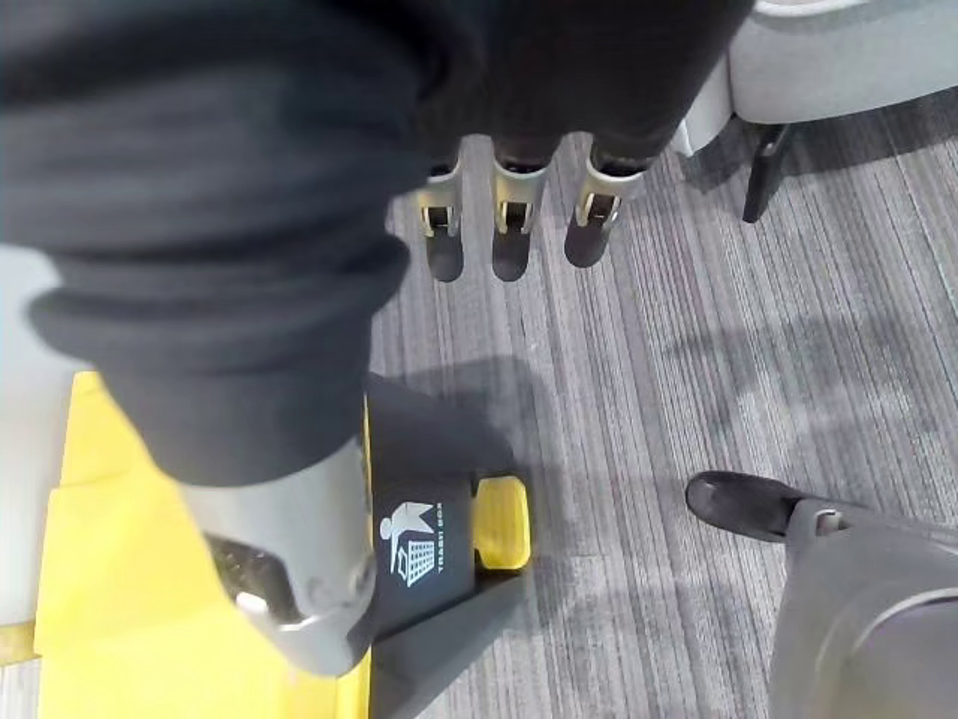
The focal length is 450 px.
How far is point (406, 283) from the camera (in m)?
0.840
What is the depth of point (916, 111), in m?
0.539
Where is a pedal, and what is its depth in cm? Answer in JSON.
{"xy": [503, 542], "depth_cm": 60.2}
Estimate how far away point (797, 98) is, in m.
0.347
